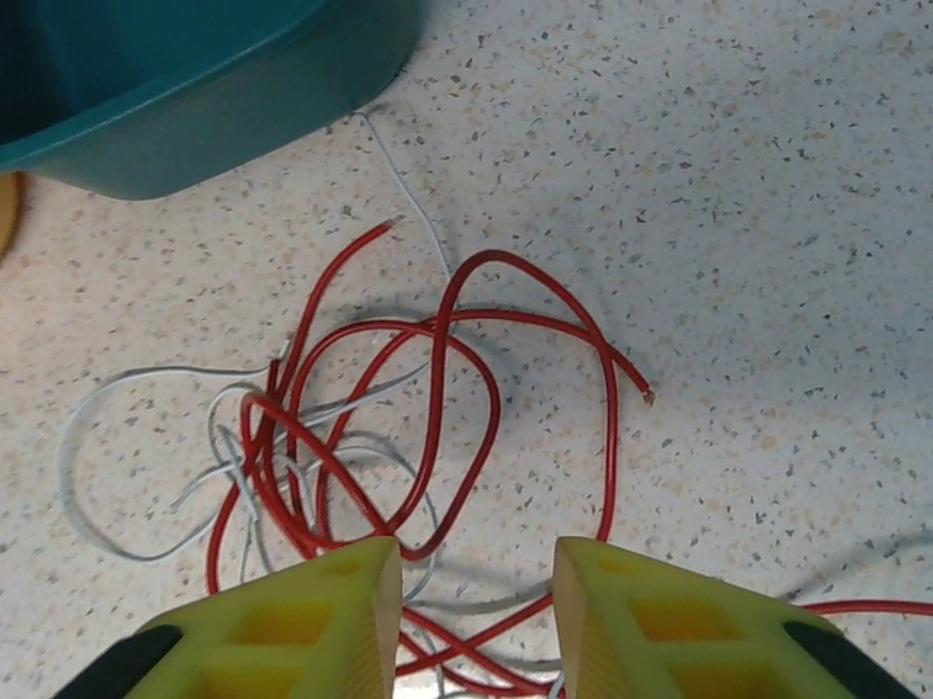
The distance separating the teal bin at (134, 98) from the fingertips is 137 mm.
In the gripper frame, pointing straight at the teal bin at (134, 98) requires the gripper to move up.
